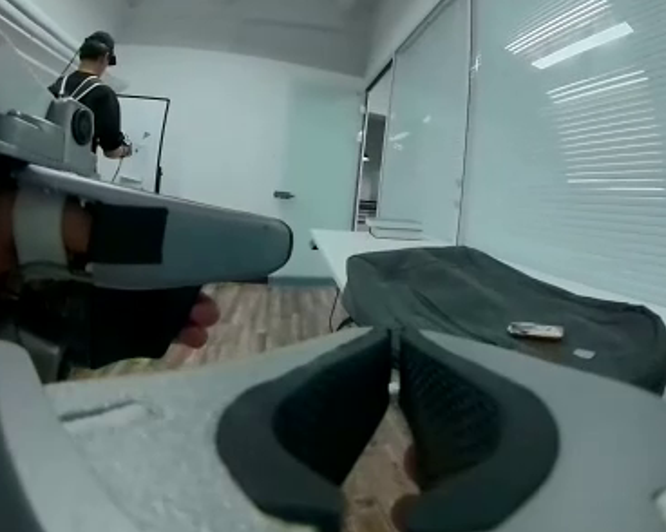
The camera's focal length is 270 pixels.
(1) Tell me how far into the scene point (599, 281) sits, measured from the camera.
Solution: 51.7 centimetres
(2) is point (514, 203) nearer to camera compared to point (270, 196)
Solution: Yes
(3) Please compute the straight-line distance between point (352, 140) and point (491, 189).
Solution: 234.4 centimetres
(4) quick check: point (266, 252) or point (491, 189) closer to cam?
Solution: Point (266, 252)
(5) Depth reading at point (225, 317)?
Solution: 234.5 centimetres
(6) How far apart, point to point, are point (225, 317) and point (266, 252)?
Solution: 243.9 centimetres
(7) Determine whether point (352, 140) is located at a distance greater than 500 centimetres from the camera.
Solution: No
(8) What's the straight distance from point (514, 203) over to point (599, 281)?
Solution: 40.2 centimetres
